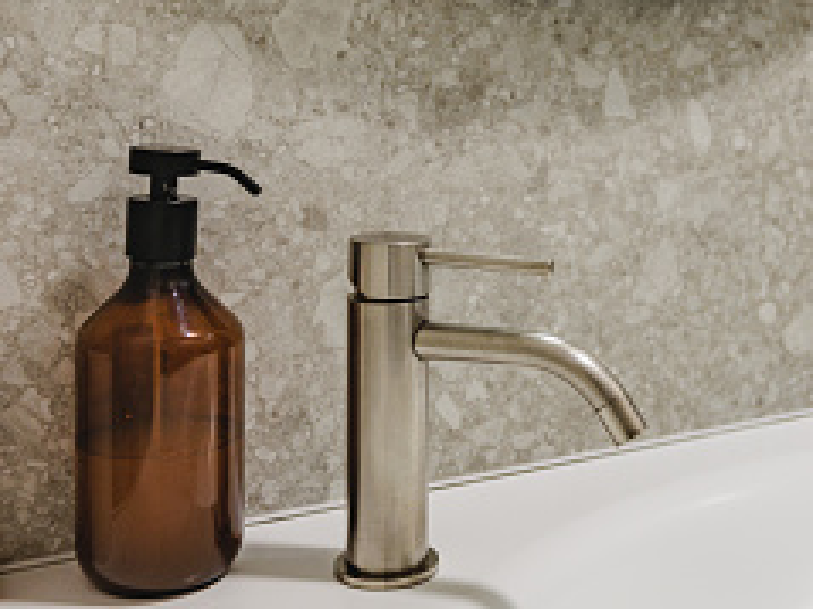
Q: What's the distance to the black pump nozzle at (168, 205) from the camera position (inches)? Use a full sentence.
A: The camera's distance to the black pump nozzle at (168, 205) comes out to 30.3 inches.
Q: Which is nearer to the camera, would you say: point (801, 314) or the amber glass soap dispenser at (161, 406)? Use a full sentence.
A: Depth-wise, of point (801, 314) and the amber glass soap dispenser at (161, 406), the nearer is the amber glass soap dispenser at (161, 406).
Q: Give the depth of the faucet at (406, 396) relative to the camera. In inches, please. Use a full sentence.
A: Along the camera's viewing axis, the faucet at (406, 396) is 32.3 inches out.
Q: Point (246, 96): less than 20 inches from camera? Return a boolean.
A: False
